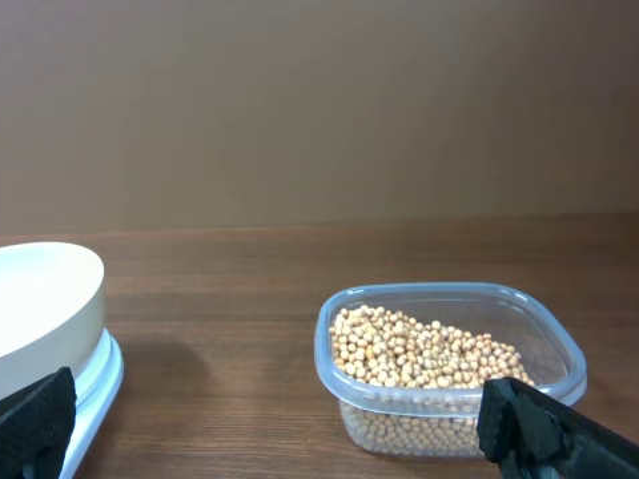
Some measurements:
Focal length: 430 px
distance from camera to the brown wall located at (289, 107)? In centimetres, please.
55.7 centimetres
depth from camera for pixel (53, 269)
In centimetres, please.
35.9 centimetres
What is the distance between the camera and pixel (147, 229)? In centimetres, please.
63.4 centimetres
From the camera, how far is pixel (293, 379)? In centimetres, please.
35.5 centimetres
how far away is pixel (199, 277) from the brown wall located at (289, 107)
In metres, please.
0.246 metres
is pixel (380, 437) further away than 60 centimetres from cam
nope
